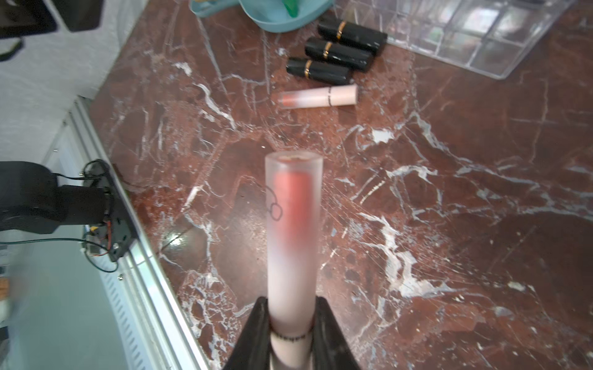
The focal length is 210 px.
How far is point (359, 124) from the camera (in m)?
0.228
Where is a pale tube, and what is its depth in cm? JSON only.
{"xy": [293, 168], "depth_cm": 6.2}
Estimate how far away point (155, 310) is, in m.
0.319
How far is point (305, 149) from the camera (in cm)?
25.0
